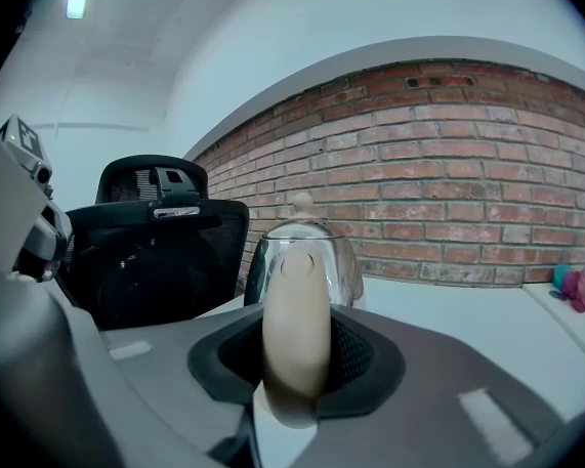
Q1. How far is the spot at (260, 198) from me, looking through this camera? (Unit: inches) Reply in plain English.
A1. Relative to the camera, the spot at (260, 198) sits at a depth of 28.7 inches.

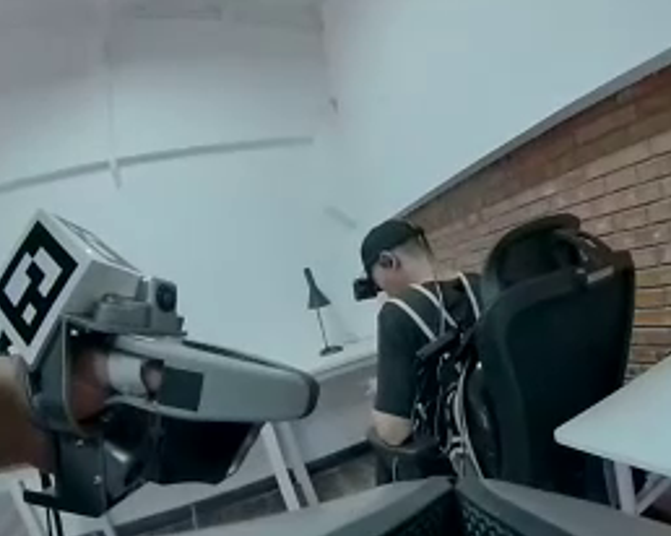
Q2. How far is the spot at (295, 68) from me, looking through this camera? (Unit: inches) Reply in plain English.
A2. Relative to the camera, the spot at (295, 68) sits at a depth of 111.9 inches.

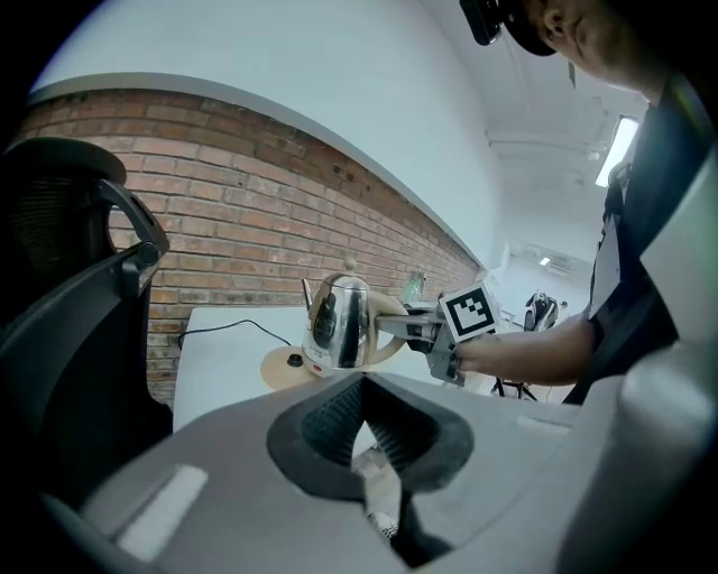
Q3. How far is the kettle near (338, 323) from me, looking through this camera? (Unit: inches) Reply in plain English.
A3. Relative to the camera, the kettle near (338, 323) sits at a depth of 11.0 inches.

